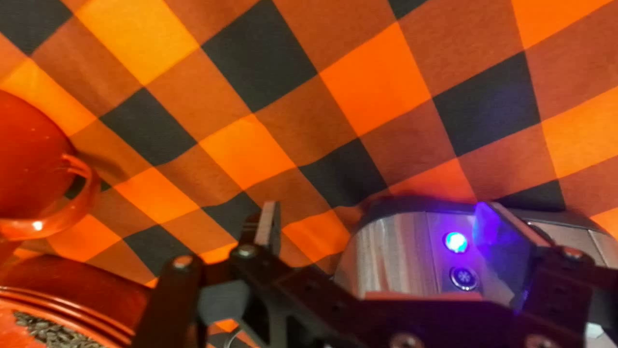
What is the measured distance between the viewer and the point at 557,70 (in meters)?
0.150

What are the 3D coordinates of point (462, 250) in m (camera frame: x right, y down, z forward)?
(0.071, 0.035, 0.165)

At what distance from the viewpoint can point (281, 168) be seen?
20.4 centimetres

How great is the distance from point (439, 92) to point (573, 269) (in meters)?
0.089

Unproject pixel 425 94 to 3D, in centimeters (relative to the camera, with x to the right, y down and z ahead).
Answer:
(5.3, -3.7, 16.4)

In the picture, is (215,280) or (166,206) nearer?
(215,280)

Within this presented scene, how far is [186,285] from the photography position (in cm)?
9.8

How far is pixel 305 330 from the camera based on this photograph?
0.331ft

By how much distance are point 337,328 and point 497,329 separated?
40 millimetres

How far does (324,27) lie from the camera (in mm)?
150

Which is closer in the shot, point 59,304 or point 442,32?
point 442,32

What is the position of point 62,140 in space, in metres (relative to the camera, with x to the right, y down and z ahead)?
(-0.143, -0.020, 0.205)

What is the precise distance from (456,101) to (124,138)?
0.588 ft

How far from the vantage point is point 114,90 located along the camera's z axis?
0.183 meters

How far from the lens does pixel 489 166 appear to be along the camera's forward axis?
0.604ft

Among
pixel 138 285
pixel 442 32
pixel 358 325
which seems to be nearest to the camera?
pixel 358 325

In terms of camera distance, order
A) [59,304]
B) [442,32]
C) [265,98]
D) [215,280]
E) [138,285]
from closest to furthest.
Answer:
[215,280]
[442,32]
[265,98]
[59,304]
[138,285]

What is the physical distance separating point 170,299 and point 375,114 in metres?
0.123

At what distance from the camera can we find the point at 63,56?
17.4cm

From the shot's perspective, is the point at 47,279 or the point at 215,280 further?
the point at 47,279

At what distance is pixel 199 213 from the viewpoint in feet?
0.779

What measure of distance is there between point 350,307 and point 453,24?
12.0 centimetres

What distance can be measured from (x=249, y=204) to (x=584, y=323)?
17.7cm
